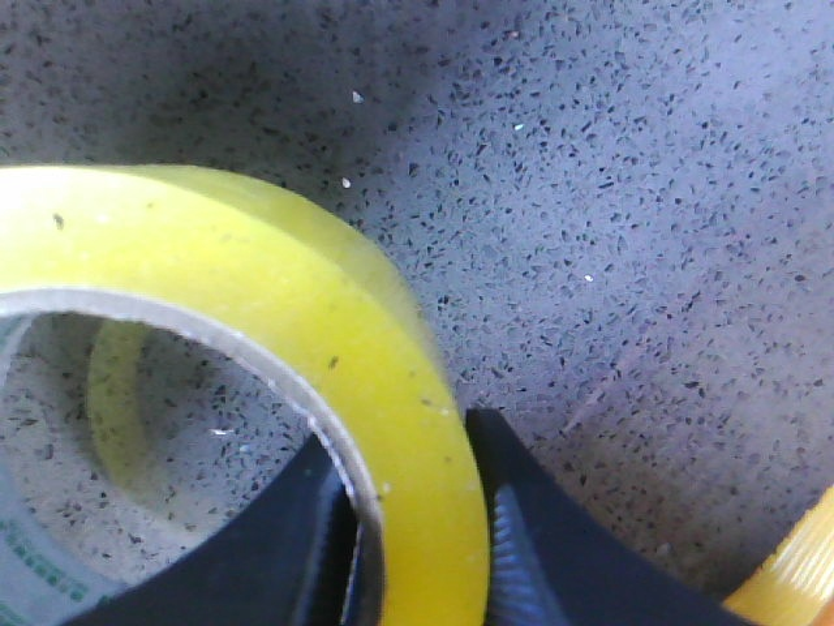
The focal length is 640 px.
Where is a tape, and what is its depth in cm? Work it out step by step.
Pixel: (222, 260)
Opposite edges: (53, 167), (486, 532)
Size in pixels = √((486 − 53)² + (532 − 167)²) = 566 px
Actual size ≈ 6.2 cm
Distance from the camera = focal length × actual size ÷ size in pixels = 640 × 6.2 ÷ 566 = 7.0 cm
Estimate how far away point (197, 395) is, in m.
0.171
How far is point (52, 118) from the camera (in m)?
0.170
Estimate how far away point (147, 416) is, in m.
0.171
